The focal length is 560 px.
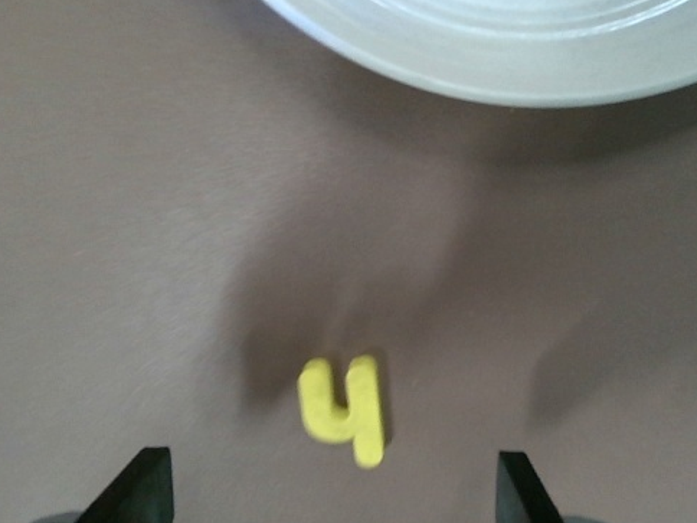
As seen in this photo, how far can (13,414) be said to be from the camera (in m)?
0.19

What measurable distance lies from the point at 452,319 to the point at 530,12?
85 mm

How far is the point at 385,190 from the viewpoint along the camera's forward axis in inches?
6.17

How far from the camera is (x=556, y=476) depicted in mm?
172

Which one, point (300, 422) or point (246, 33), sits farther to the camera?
point (300, 422)

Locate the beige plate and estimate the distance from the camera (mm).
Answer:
(517, 2), 136 mm

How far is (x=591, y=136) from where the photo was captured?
147 millimetres

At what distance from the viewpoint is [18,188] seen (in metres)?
0.17

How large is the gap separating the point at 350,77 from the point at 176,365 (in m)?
0.10

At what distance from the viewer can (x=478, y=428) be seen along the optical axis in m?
0.17

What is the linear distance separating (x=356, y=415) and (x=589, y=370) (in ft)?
0.23

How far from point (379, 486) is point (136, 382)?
0.277 ft

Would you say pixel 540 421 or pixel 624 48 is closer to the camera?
pixel 624 48

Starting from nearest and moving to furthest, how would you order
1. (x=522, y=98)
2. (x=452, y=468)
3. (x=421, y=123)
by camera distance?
(x=522, y=98)
(x=421, y=123)
(x=452, y=468)

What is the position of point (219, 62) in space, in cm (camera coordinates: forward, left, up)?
(15.4, 3.5, 5.4)

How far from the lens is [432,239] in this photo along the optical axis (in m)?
0.16

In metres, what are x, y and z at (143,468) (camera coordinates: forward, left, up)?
(0.137, 0.050, -0.050)

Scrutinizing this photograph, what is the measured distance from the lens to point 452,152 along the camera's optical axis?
15.2 cm
